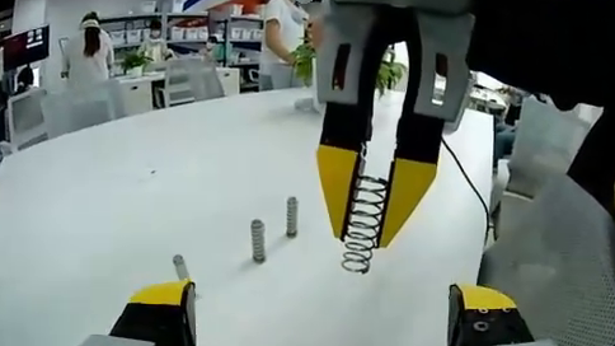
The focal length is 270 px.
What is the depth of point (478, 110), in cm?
272.2
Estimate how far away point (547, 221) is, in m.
0.251
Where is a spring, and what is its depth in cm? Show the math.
Position in the image: (361, 237)
Endpoints: (347, 221), (379, 227)
Size in the image = sqrt((379 - 347)**2 + (227 - 221)**2) = 33 px
True size ~ 1.7 cm
Distance = focal length * true size / size in the image = 270 * 1.7 / 33 = 13.9 cm
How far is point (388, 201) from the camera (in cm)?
12.6
